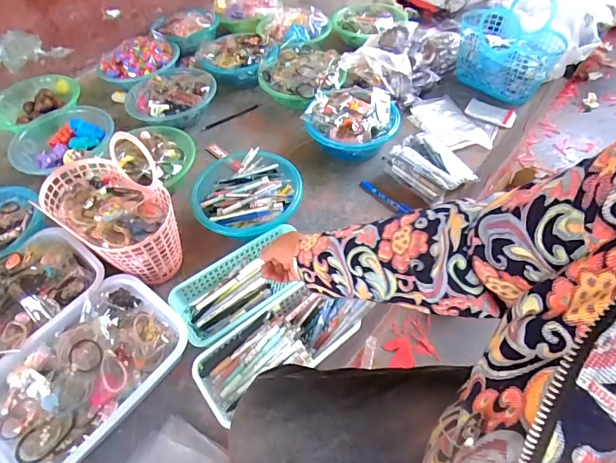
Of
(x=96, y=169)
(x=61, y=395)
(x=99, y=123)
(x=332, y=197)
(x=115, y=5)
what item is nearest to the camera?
(x=61, y=395)

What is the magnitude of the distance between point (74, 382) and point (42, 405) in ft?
0.152

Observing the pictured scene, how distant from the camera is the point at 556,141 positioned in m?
1.265

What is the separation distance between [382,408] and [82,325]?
0.514 metres

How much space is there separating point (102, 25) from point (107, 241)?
3.176 feet

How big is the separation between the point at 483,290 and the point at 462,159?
0.665 m

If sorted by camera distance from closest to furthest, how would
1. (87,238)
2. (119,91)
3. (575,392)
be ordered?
(575,392)
(87,238)
(119,91)

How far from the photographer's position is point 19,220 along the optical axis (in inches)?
31.79

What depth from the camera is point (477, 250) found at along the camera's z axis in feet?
1.102

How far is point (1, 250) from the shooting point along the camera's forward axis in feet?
2.463

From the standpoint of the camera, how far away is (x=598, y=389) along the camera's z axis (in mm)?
138

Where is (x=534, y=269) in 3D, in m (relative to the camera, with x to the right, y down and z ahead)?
(0.161, 0.026, 0.283)

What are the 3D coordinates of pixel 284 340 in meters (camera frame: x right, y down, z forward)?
(-0.037, 0.174, 0.643)

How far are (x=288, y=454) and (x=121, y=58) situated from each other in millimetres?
1189

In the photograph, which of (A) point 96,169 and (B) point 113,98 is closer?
(A) point 96,169

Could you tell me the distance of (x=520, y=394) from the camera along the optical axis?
0.712 feet

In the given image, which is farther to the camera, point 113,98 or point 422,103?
point 113,98

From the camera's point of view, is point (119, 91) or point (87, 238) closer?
point (87, 238)

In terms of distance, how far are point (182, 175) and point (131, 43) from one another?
2.010ft

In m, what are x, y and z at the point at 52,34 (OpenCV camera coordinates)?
(-0.774, -0.598, 1.184)

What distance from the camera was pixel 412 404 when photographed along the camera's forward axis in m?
0.383

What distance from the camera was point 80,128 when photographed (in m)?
1.029

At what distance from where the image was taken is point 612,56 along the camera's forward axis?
1.518 m
